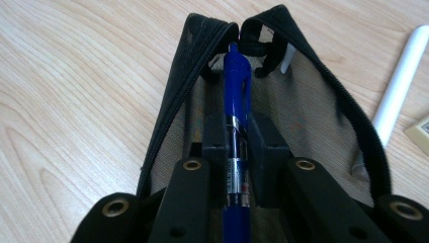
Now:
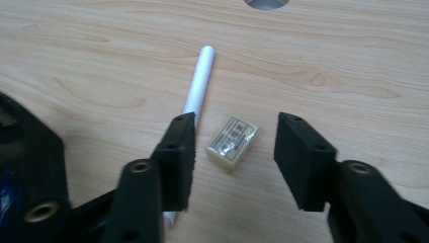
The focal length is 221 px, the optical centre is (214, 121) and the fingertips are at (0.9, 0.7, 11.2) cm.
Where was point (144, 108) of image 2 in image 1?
[342, 66]
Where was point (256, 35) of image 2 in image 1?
out of view
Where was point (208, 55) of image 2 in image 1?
[427, 37]
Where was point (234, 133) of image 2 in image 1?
out of view
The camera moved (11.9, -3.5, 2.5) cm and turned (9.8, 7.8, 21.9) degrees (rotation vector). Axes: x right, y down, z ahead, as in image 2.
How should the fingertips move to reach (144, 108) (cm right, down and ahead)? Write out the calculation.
Match in image 1: (342, 66)
Lens distortion: small
Without the rotation = (342, 66) rotated by (-9.8, -7.8, -21.9) degrees = (281, 72)
Parallax in x = 281 - 144 = 137 px
Pixels from centre = 281 - 214 = 67 px
Depth = (focal length * move right - pixels from centre * move ahead) / parallax = (221 * 11.9 - 67 * 2.5) / 137 = (2629.9 - 167.5) / 137 = 2462.4 / 137 = 18.0 cm
Right of the camera = (x - centre x) * depth / focal length = (144 - 214) * 18.0 / 221 = -5.7 cm
Down from the camera = (y - centre y) * depth / focal length = (108 - 121) * 18.0 / 221 = -1.1 cm
From the fingertips = (right, down, depth) - fingertips = (-5.7, -1.1, 18.0) - (0.9, 0.7, 11.2) = (-6.6, -1.8, 6.8) cm
Between the fingers? no
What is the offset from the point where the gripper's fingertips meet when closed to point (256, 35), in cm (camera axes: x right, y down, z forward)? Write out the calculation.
Match in image 1: out of view, so can't triangulate
Depth by eye ≈ 20.9 cm
Right of the camera = (x - centre x) * depth / focal length = (256 - 214) * 20.9 / 221 = 4.0 cm
Down from the camera = (y - centre y) * depth / focal length = (35 - 121) * 20.9 / 221 = -8.1 cm
From the fingertips = (right, down, depth) - fingertips = (4.0, -8.1, 20.9) - (0.9, 0.7, 11.2) = (3.1, -8.8, 9.7) cm
Between the fingers? no
